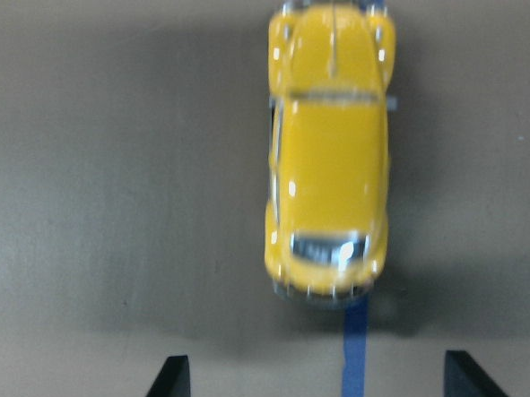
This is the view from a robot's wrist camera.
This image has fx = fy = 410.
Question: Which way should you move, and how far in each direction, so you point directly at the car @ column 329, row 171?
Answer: Translate 5 mm to the right and 75 mm up.

